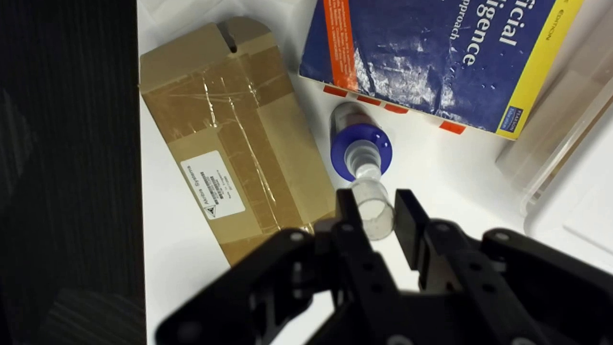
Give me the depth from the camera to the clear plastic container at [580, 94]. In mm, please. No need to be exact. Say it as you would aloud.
Three hundred thirty-four millimetres.
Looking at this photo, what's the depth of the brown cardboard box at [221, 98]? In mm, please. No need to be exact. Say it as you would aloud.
Three hundred forty-seven millimetres.
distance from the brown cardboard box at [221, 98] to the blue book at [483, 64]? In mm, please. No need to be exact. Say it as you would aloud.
Two hundred sixty-four millimetres.
